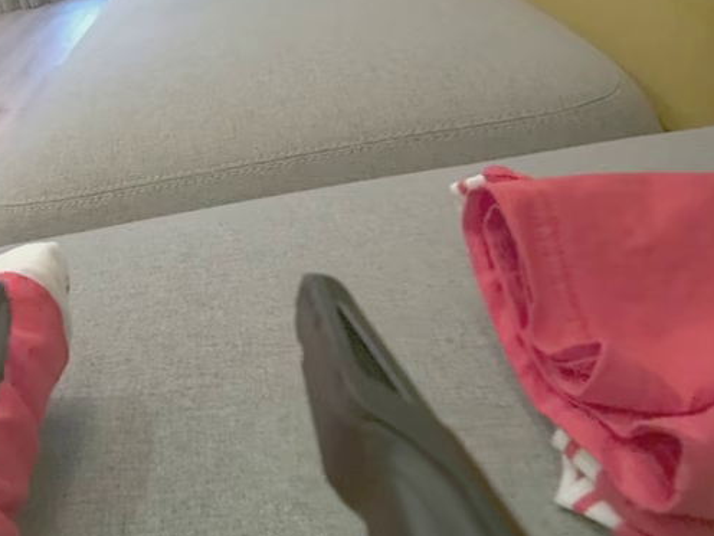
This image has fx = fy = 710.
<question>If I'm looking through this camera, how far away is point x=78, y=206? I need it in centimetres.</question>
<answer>53.2 cm.</answer>
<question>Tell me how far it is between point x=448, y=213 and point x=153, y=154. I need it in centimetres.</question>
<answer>28.2 cm.</answer>
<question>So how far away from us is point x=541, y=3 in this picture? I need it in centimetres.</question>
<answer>82.0 cm.</answer>
